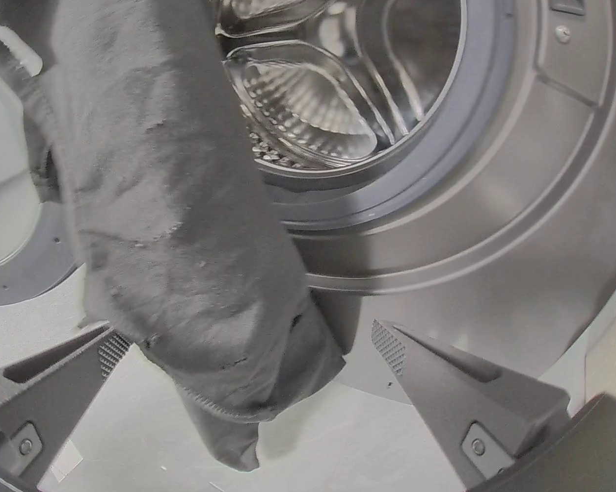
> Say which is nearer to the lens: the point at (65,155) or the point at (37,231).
The point at (65,155).
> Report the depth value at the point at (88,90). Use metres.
0.060 meters.
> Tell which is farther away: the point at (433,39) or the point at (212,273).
The point at (433,39).
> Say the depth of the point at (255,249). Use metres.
0.114 meters.
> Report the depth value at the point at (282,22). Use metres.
0.324 meters.
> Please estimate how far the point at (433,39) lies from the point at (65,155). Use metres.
0.448 meters.
